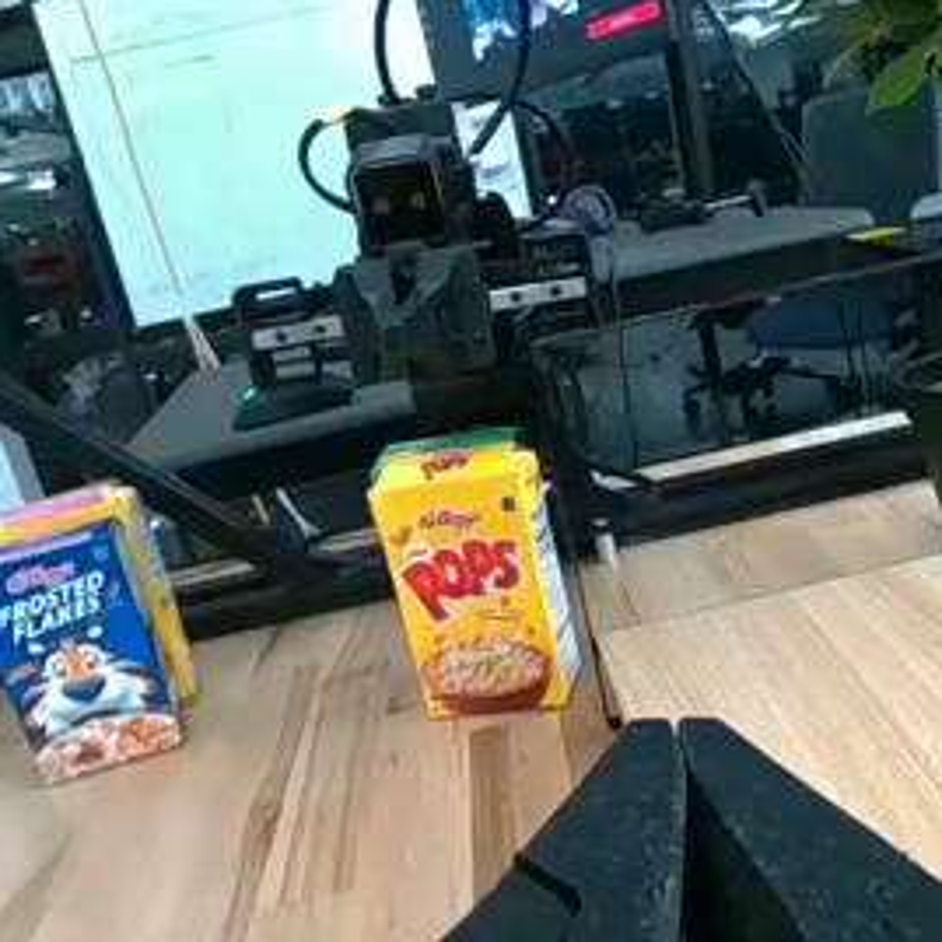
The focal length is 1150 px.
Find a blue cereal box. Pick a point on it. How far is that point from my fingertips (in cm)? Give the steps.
Where the fingertips would meet: at (700, 764), depth ≈ 10.9 cm
Blue cereal box: at (54, 590), depth ≈ 56.7 cm
Ahead = object depth - fingertip depth = 56.7 - 10.9 = 45.8 cm
Right of the fingertips ≈ -27.7 cm
Down from the fingertips ≈ -0.8 cm
Distance = √(ahead² + right² + down²) = √(45.8² + (-27.7)² + (-0.8)²) = 53.5 cm
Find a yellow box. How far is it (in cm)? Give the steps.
Pixel: (460, 513)
Edge pixels: (444, 439), (503, 709)
Apparent size = √((503 - 444)² + (709 - 439)²) = 276 px
Real size ≈ 13.4 cm
Distance from the camera = focal length × real size / apparent size = 1150 × 13.4 / 276 = 55.8 cm
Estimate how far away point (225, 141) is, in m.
3.29
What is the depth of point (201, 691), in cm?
67.5
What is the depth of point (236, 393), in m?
1.36
